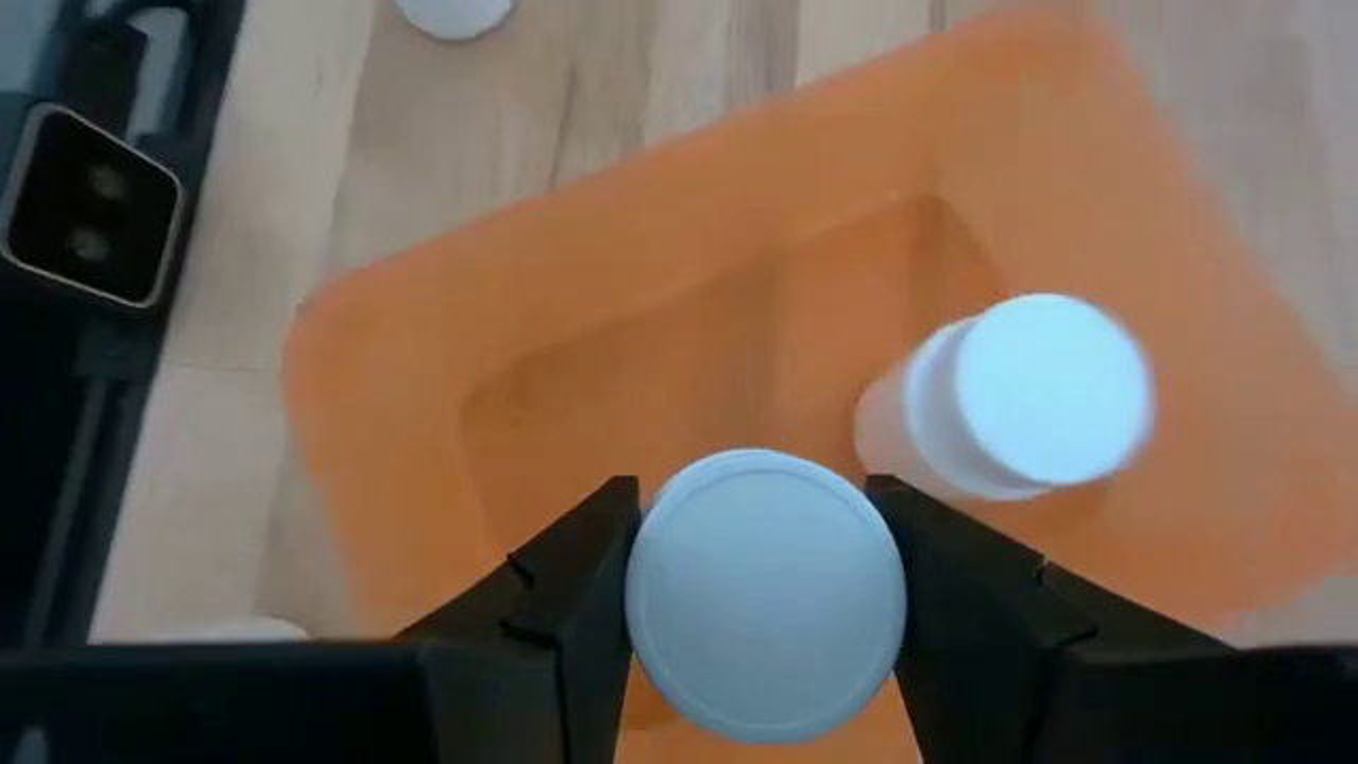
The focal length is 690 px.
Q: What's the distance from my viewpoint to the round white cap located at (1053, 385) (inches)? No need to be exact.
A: 5 in
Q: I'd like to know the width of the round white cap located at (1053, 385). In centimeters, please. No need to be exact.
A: 4 cm
